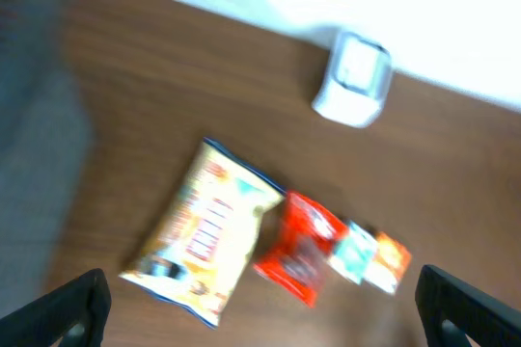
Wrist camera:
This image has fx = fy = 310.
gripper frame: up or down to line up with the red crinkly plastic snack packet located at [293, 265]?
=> The gripper should go down.
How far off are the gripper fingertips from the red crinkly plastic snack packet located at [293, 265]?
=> My estimate: 35.3 cm.
